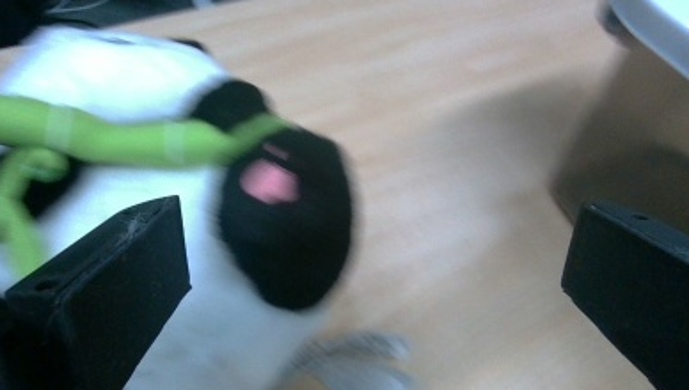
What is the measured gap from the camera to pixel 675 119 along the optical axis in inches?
6.79

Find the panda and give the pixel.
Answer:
[288,233]

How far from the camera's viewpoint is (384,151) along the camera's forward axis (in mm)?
285

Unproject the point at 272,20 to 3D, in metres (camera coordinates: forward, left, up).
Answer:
(0.381, 0.071, 0.173)

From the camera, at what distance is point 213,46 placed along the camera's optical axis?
1.163 ft

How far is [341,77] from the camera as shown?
333 millimetres

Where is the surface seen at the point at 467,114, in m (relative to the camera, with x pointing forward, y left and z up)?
(0.309, -0.098, 0.064)

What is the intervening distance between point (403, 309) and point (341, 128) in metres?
0.145

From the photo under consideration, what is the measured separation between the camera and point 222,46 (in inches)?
13.97

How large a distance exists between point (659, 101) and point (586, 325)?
0.121 meters

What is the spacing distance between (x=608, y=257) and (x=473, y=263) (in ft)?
0.533

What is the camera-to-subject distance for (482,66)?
1.136 ft

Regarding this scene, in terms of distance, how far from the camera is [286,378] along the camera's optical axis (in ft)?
0.637

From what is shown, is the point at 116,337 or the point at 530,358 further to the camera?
the point at 530,358

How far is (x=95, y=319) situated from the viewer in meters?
0.059

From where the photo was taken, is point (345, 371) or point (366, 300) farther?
point (366, 300)

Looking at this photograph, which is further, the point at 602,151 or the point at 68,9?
the point at 68,9
